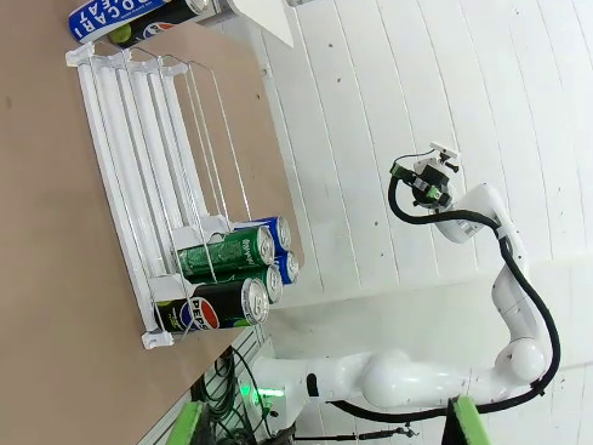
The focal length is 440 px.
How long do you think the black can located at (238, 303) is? roughly 13.8 centimetres
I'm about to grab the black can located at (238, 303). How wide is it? roughly 5.0 centimetres
